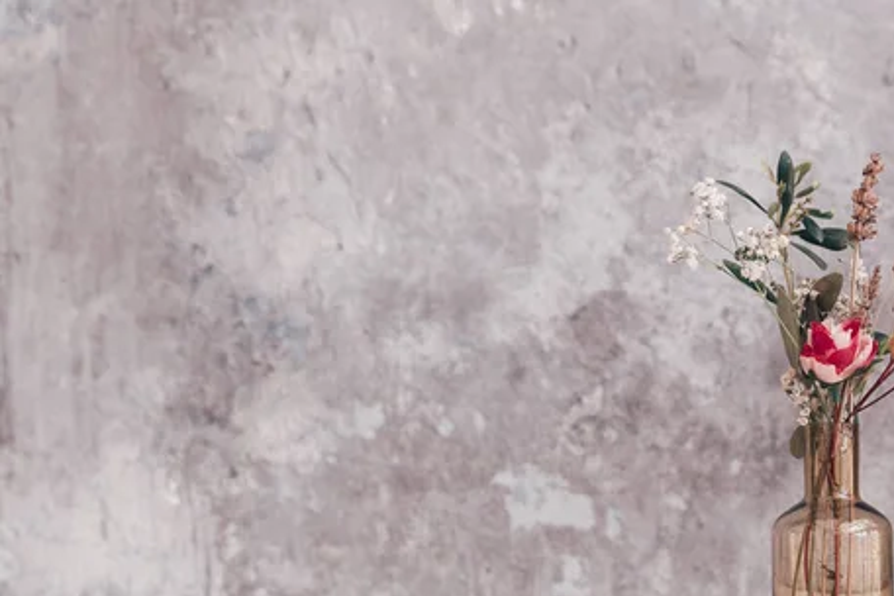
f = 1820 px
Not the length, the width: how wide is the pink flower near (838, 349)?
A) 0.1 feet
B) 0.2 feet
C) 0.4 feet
B
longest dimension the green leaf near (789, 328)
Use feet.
0.2 feet.
